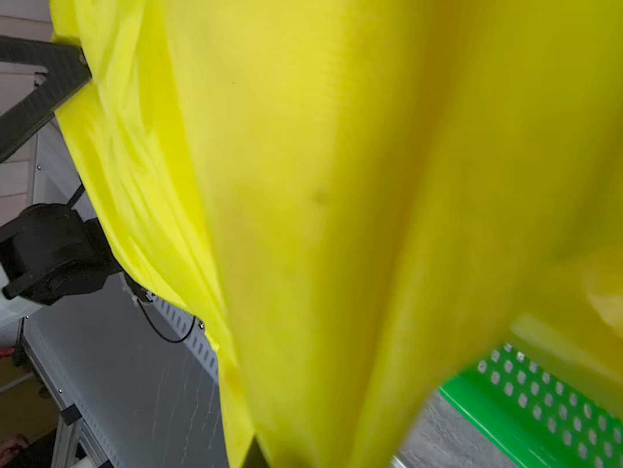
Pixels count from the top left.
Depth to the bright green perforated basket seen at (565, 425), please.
7.4 in

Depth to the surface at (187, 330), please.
19.8 in

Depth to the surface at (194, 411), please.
21.2 in

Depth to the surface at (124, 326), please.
23.6 in

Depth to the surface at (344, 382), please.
3.1 in

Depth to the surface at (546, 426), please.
7.4 in

